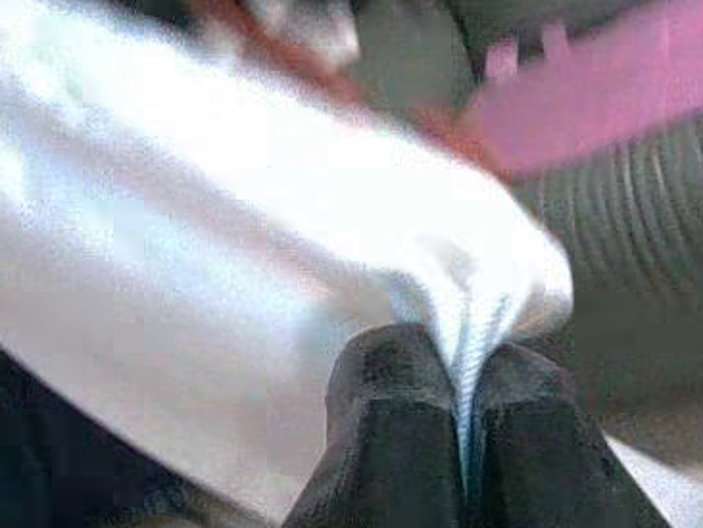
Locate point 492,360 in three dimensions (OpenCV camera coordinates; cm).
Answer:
(1.5, 1.0, 8.3)

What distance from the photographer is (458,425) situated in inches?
2.84

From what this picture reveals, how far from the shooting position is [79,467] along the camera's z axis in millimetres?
831

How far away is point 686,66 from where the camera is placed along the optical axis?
33.97 inches

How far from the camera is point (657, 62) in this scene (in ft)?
2.973

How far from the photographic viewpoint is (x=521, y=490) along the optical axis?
62 millimetres

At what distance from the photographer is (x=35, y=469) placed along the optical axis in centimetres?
81.5

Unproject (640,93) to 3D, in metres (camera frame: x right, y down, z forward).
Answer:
(0.327, -0.193, 0.870)

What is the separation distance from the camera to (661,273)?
794 mm

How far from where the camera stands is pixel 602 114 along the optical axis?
0.878 metres

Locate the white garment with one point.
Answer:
(158,225)
